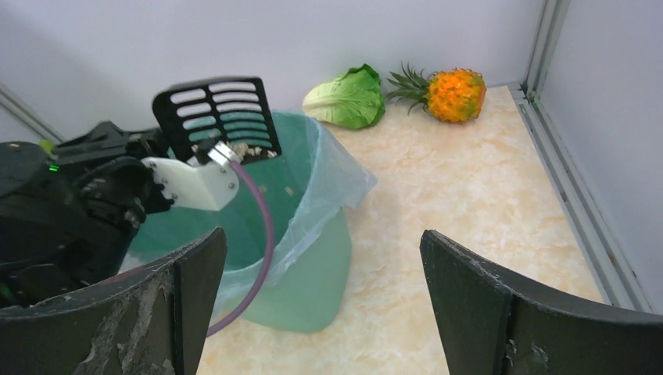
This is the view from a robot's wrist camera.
the black slotted scoop seen at 215,108 side relative to gripper (left/right) - left
the black slotted scoop seen at 215,108 forward offset from fingertips along the gripper's pointing direction - 20.4 cm
